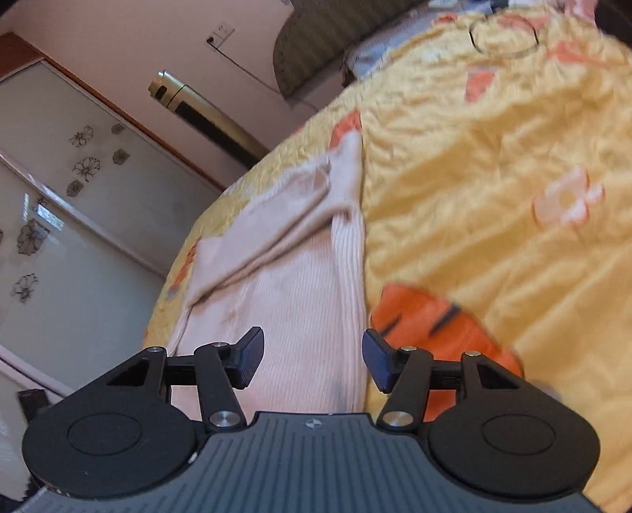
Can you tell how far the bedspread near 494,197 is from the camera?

8.3 inches.

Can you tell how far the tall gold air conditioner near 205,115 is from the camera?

40.4 inches.

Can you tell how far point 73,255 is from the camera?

36.9 inches.

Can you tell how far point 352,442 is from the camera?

2.0 inches.

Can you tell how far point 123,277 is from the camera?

43.4 inches.

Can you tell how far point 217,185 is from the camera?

70.8 inches.

